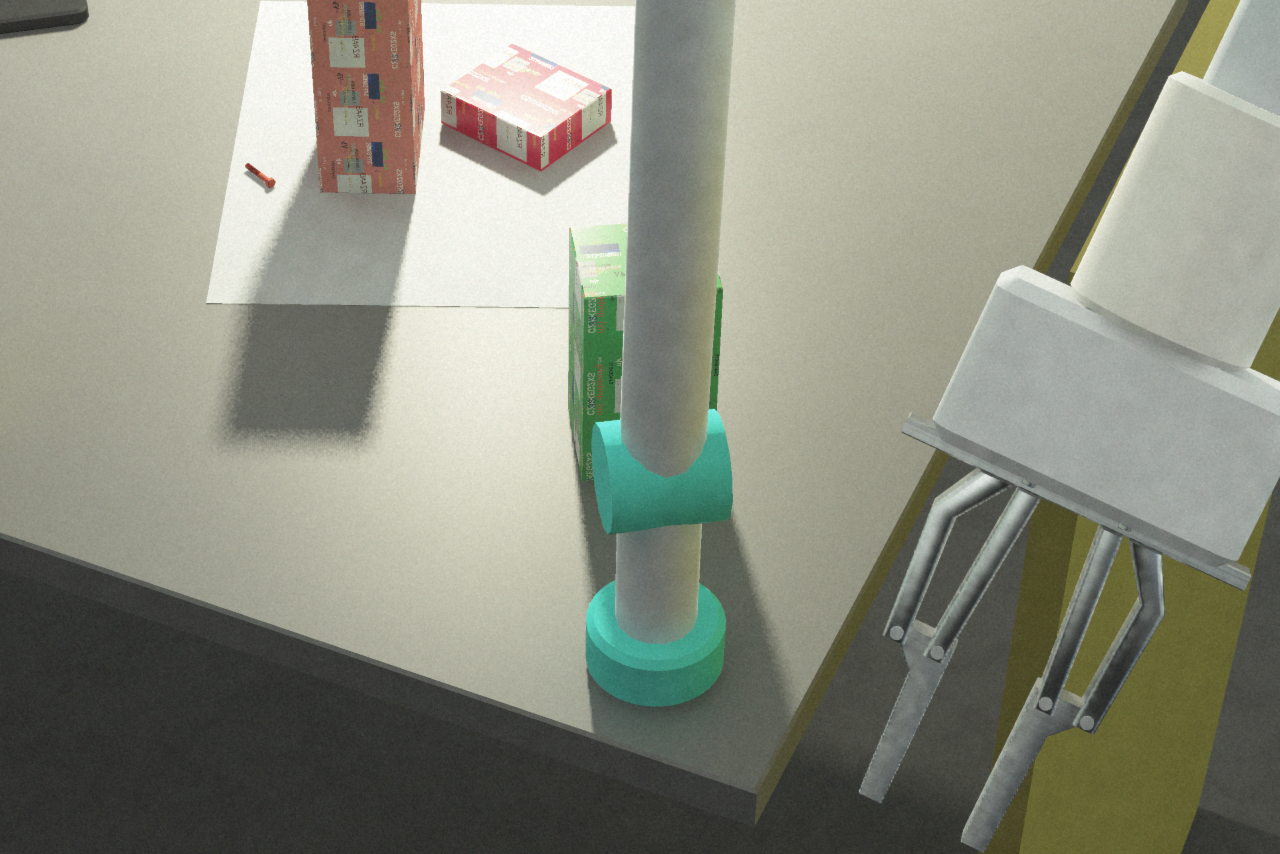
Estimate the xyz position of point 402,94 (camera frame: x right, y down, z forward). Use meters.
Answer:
(-0.150, -0.210, 1.726)

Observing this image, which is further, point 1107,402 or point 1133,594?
point 1133,594

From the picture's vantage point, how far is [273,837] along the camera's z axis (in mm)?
2491

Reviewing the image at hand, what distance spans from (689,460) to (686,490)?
0.052 ft

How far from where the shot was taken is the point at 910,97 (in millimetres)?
1875

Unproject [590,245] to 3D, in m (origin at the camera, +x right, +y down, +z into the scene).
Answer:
(-0.027, -0.101, 1.520)

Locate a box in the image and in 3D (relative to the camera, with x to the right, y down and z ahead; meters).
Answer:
(526, 106), at (-0.075, -0.212, 1.808)

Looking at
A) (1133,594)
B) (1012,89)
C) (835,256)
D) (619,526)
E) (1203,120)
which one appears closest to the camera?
(1203,120)

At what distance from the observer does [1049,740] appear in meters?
1.318

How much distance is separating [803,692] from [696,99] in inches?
15.38

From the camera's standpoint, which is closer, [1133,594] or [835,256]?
[1133,594]

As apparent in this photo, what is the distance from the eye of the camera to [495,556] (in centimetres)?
152.6

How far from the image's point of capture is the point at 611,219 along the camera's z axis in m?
1.763

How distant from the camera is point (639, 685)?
56.24 inches

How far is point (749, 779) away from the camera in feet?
4.613

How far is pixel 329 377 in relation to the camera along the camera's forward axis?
1639mm

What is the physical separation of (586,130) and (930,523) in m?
0.951

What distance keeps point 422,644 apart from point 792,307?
364mm
